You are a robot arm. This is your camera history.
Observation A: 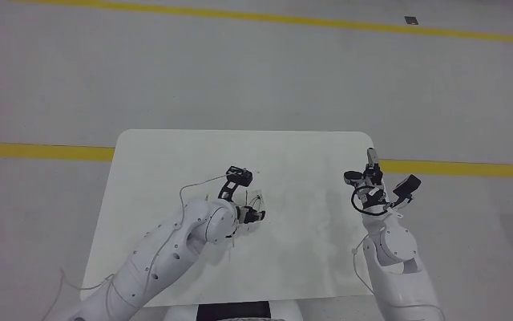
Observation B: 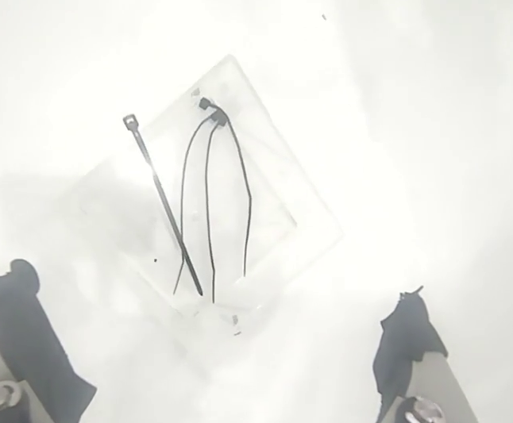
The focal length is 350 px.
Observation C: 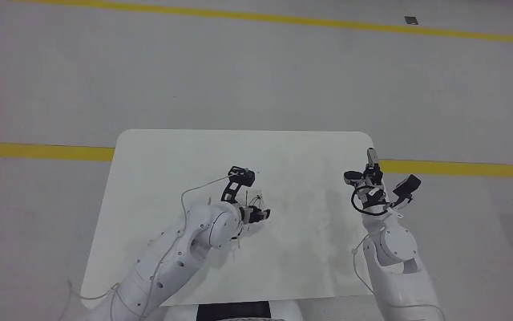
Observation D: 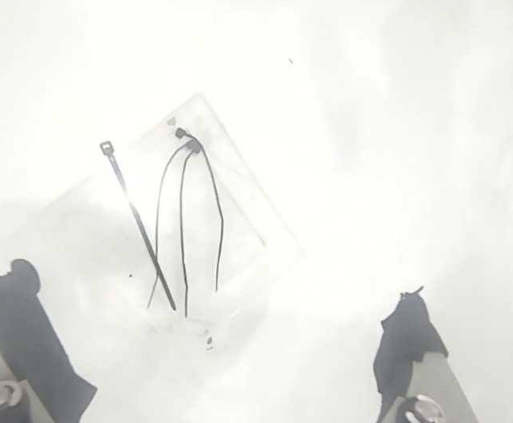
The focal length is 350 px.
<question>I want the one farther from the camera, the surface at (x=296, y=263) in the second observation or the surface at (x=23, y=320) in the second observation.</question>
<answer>The surface at (x=296, y=263) in the second observation.</answer>
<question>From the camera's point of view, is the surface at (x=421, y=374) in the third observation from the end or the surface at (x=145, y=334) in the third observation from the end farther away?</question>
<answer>The surface at (x=145, y=334) in the third observation from the end.</answer>
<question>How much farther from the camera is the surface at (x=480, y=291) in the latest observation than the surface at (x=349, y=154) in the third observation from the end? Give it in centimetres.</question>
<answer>6.3 centimetres.</answer>
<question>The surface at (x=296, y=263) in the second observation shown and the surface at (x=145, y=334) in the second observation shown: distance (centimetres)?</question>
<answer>9.8 centimetres.</answer>
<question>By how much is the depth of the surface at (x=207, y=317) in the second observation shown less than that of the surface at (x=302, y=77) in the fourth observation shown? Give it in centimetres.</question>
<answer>3.5 centimetres.</answer>
